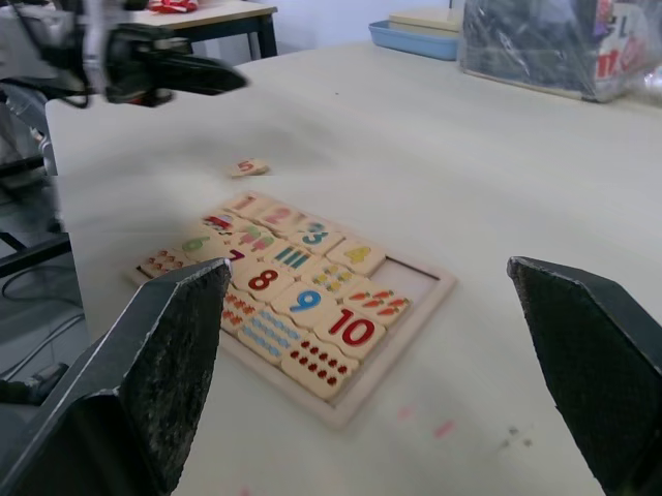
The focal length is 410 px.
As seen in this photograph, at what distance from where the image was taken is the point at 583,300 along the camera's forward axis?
73mm

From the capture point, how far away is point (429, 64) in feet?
2.20

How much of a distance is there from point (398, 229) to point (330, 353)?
0.13 m

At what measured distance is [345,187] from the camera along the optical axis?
0.37 m

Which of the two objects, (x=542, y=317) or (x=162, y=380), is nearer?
(x=162, y=380)

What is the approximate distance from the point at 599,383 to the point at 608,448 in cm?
1.1

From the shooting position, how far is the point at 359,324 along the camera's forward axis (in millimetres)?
238

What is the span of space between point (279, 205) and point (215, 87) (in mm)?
113

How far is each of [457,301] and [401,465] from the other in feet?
0.35

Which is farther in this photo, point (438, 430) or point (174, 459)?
point (438, 430)

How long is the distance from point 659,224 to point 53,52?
461 millimetres

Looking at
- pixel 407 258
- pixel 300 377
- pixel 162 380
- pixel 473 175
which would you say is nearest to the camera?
pixel 162 380

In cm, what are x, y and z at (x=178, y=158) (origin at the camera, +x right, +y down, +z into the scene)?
(-16.8, -9.7, 44.4)

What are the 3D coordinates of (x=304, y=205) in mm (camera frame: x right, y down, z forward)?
(-23, -36, 352)

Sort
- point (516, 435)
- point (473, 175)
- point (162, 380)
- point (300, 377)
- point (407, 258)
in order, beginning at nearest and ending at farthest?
point (162, 380) → point (516, 435) → point (300, 377) → point (407, 258) → point (473, 175)

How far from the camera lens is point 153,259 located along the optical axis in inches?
11.91

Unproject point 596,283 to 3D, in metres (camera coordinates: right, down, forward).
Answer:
(0.049, 0.007, 0.074)

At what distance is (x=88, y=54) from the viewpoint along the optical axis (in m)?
0.29

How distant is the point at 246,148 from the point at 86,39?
18.8 cm

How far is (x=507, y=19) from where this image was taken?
0.53 metres

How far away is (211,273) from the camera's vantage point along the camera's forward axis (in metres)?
0.09

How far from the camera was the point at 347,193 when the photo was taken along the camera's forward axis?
36.2cm
